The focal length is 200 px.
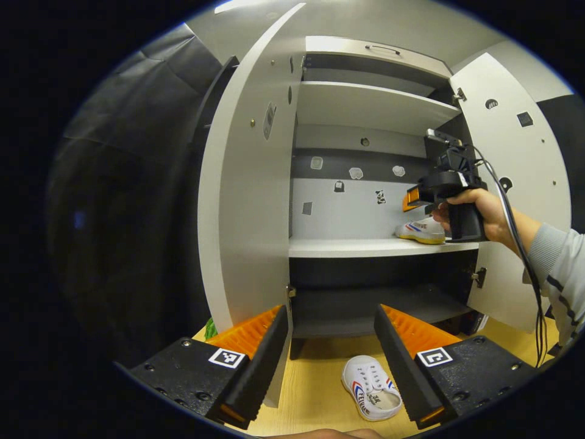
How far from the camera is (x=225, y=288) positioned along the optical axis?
0.10 metres

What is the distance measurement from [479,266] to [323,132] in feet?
2.08

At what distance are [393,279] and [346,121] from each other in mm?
623

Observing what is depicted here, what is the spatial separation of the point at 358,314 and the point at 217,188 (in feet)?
1.49

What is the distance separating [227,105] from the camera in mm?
94

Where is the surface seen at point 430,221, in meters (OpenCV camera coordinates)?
(0.298, 0.003, 0.347)

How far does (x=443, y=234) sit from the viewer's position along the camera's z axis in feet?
1.05

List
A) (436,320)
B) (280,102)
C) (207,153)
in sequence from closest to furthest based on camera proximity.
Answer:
(207,153), (280,102), (436,320)

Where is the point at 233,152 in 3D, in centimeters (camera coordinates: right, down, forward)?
(-3.7, -4.4, 10.7)

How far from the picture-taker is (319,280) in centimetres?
58.6

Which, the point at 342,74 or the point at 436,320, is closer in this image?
the point at 436,320

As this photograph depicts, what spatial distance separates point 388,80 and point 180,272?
3.445 feet

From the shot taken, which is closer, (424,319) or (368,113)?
(424,319)

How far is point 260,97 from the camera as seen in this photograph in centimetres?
13.1

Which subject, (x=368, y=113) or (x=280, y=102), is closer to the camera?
(x=280, y=102)

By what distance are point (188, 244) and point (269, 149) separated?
2.101ft

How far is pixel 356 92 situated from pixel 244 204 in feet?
1.52

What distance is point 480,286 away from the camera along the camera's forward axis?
0.26m

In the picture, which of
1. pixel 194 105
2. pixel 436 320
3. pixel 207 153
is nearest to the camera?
pixel 207 153

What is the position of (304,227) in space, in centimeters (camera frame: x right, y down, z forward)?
(3.5, 2.8, 58.9)

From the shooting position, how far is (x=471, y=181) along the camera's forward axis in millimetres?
187

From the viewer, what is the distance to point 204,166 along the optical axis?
0.314ft

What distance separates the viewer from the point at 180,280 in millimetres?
604
